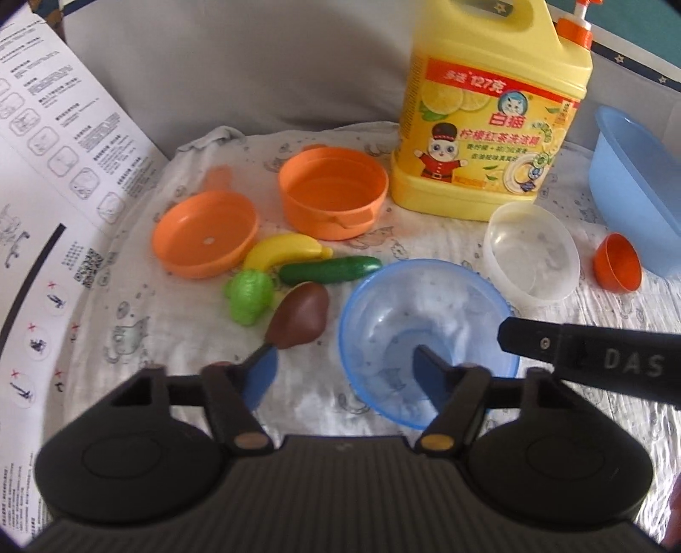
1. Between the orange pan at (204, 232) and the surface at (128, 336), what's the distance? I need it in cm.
11.1
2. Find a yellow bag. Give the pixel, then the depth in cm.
Not in frame
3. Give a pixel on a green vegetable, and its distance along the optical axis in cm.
(249, 294), 19.8 centimeters
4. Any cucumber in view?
Yep
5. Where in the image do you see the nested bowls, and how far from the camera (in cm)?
Not in frame
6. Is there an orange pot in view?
Yep
